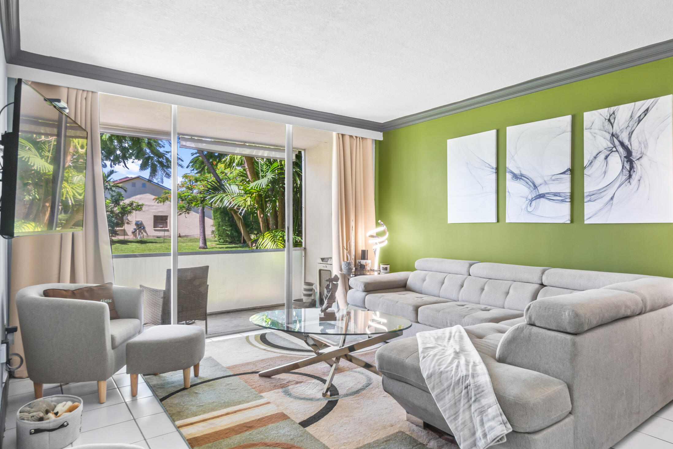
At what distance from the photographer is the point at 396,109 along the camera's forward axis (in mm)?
5357

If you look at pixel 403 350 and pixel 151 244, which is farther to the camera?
pixel 151 244

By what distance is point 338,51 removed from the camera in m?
3.62

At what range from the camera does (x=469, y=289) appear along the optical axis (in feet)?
14.1

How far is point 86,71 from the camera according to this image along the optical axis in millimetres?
4100

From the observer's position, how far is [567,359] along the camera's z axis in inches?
75.7

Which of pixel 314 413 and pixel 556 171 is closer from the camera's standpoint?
pixel 314 413

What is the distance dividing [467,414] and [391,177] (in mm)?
4347

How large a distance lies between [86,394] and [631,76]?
4882 millimetres

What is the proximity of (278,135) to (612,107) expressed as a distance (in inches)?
138

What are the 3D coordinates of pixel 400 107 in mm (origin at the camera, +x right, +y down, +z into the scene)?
(781, -1381, 5248)

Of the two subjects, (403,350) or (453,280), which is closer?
(403,350)

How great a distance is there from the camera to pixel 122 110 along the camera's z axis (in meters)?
4.48

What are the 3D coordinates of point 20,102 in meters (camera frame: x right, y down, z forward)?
(-1.36, -0.53, 2.08)

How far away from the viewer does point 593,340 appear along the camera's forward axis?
6.52 ft

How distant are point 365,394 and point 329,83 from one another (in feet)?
9.52

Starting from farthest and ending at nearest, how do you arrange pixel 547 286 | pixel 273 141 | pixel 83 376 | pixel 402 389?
pixel 273 141 → pixel 547 286 → pixel 83 376 → pixel 402 389

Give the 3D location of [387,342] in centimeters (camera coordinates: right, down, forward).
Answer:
(35, 78, 289)

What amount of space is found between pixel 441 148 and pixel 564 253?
1971mm

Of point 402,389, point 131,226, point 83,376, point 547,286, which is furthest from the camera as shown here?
point 131,226

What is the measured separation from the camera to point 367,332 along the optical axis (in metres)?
3.11

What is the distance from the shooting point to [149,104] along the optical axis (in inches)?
180

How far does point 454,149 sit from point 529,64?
144 cm
